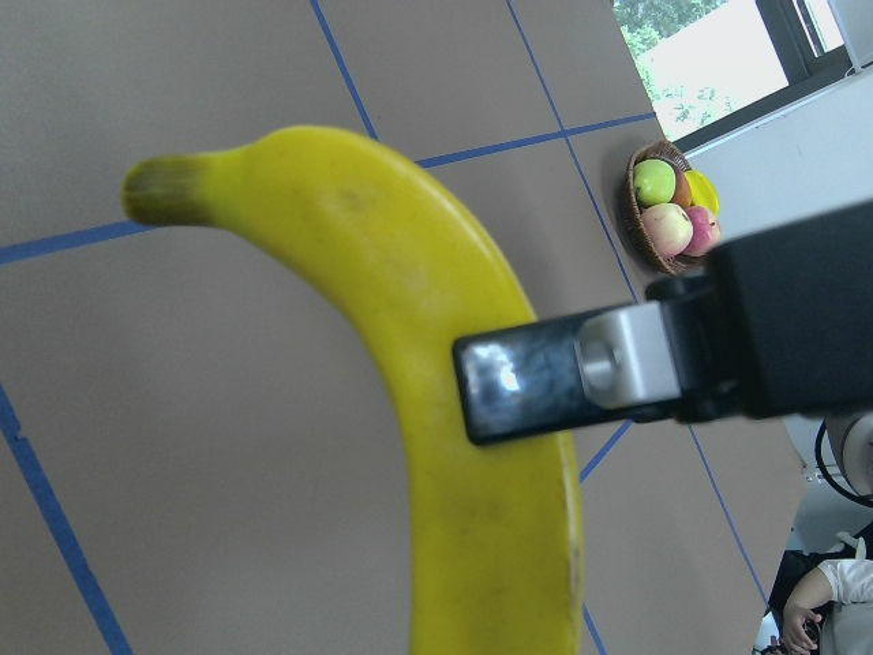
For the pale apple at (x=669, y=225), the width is 6.5 cm.
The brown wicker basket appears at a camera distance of 108.0 cm.
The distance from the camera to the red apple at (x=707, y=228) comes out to 102.0 cm.
